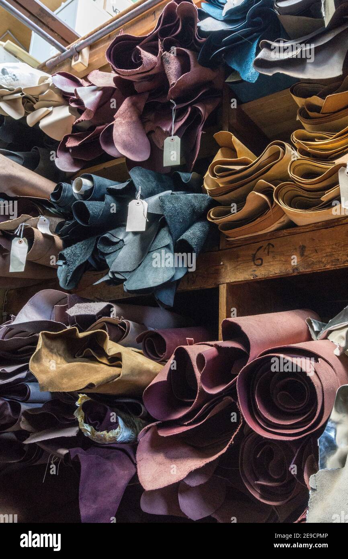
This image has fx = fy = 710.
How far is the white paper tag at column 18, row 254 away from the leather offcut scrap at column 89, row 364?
1.6 ft.
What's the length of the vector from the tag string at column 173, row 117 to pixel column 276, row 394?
2.3 ft.
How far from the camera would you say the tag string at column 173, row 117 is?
5.2 ft.
